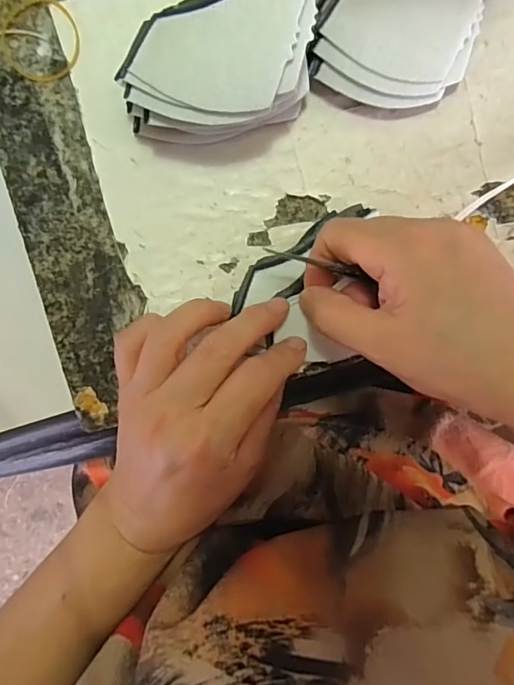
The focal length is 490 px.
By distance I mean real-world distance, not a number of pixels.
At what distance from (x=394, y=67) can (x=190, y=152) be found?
4.75 inches

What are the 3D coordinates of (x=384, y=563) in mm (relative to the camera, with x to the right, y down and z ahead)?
(64, 111, 271)

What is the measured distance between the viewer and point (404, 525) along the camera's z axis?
0.907ft

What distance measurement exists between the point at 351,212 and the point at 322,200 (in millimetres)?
18

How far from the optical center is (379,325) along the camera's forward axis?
223 mm

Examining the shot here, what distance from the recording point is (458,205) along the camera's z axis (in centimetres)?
28.9

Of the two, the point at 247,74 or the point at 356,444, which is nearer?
the point at 247,74

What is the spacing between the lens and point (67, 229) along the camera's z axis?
0.915 feet

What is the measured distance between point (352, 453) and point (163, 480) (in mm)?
166

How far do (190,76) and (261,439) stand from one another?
19.1 centimetres

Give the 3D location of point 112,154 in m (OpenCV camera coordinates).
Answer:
(-0.085, -0.111, 0.270)

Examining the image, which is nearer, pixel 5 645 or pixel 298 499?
pixel 5 645

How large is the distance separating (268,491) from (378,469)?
3.12 inches

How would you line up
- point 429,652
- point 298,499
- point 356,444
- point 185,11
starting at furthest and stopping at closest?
point 356,444 → point 298,499 → point 429,652 → point 185,11

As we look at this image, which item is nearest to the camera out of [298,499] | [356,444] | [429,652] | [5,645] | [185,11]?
[185,11]

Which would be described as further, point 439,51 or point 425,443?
point 425,443

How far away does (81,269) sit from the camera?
11.21 inches

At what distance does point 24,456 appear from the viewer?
0.434m

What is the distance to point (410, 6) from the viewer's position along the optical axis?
9.48 inches

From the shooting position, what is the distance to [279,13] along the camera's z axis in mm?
219

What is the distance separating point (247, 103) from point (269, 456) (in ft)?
0.784

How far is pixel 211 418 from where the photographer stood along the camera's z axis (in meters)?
0.237

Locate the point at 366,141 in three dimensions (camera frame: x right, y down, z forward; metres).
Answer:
(0.064, -0.119, 0.279)
